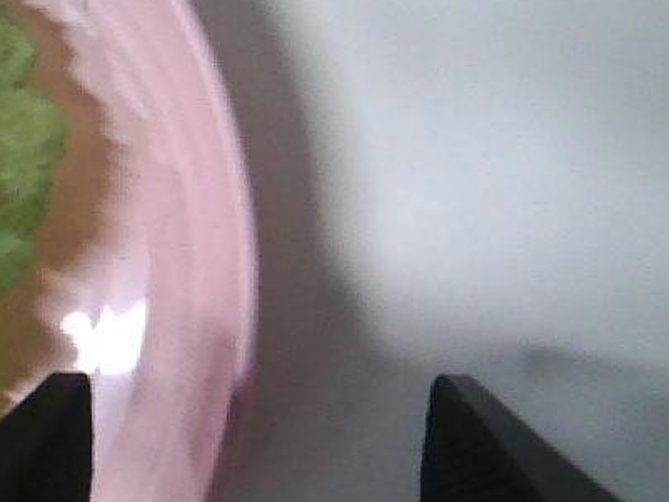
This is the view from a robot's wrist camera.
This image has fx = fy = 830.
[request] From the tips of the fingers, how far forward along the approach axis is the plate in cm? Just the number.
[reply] 4.2
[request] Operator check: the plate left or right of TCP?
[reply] left
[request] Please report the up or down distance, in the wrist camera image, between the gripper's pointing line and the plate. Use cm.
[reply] up by 0.2
